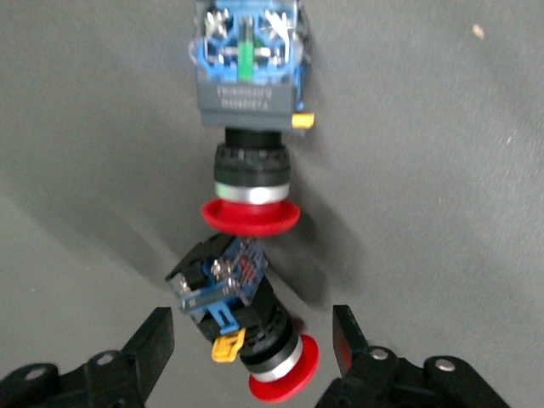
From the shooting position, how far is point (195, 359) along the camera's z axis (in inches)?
7.94

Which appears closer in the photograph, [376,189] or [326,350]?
[376,189]

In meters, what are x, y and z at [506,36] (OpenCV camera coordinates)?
(0.079, -0.059, 0.112)

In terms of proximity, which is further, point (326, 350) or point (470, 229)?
point (326, 350)

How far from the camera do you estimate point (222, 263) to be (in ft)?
0.423

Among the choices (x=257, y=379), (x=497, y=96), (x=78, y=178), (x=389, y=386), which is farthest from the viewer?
(x=78, y=178)

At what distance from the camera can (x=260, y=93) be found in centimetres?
11.0

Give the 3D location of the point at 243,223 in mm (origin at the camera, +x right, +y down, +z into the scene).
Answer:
(-11, 6, 120)

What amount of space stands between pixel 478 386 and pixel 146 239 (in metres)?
0.154

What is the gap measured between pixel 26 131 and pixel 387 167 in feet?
0.572

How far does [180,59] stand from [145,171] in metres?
0.055

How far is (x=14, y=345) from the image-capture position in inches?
9.14

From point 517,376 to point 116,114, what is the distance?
0.230m

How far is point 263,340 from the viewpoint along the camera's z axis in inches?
5.44

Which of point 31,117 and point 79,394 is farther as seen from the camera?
point 31,117

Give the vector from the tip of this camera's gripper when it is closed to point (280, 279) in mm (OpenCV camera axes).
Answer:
(13, -26, 3)

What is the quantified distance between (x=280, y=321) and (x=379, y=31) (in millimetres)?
123

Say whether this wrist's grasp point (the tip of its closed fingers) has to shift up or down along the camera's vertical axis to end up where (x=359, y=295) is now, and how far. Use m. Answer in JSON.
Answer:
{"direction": "up", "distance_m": 0.019}

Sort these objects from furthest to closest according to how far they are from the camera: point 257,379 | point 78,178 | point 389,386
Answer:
point 78,178, point 257,379, point 389,386

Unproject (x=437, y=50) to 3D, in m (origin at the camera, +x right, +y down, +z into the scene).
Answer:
(0.058, -0.056, 0.117)

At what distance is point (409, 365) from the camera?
0.111 m

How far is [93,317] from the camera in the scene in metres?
0.206

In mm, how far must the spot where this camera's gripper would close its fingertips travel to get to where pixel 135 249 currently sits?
78

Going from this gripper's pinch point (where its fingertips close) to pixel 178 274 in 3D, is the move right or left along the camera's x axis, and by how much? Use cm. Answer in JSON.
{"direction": "left", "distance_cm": 2.9}

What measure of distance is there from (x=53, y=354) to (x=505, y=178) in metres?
0.287

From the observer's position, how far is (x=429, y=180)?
13.5 cm

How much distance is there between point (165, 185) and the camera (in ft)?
0.524
